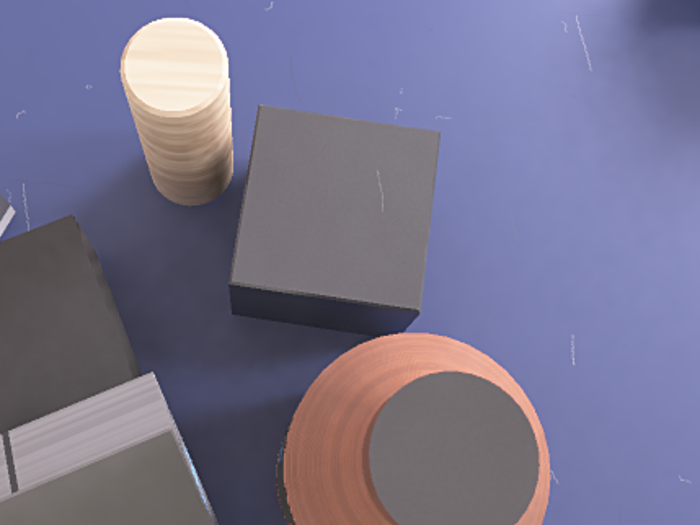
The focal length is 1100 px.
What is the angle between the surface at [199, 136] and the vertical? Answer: 0 deg
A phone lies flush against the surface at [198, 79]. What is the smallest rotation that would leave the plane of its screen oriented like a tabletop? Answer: 0 deg
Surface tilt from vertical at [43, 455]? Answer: 53 deg
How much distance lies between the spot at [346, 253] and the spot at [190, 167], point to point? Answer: 5.2 cm
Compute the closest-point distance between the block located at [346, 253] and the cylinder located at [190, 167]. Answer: 0.7 cm
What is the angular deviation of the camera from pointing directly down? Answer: 13 deg
